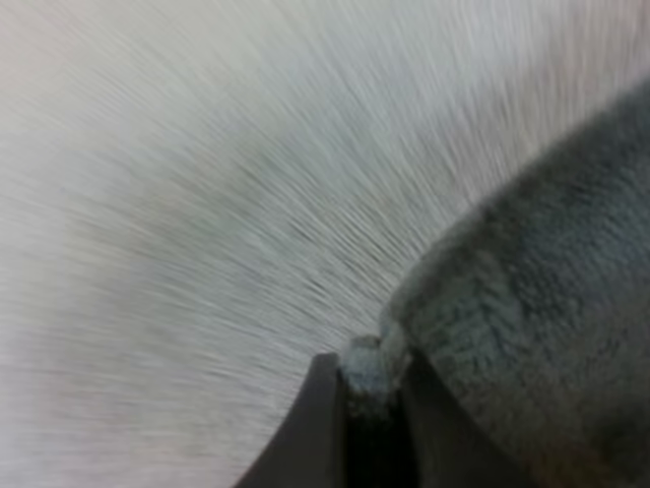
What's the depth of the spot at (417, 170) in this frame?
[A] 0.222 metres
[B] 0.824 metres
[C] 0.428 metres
A
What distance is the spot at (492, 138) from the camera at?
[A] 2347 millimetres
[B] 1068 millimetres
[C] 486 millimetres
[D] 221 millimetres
D
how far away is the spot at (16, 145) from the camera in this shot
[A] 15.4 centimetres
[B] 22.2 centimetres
B
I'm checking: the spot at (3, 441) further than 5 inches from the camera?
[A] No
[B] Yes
B
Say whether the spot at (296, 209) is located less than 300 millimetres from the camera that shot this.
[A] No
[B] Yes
B
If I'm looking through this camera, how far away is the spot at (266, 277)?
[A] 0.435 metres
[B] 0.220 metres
B
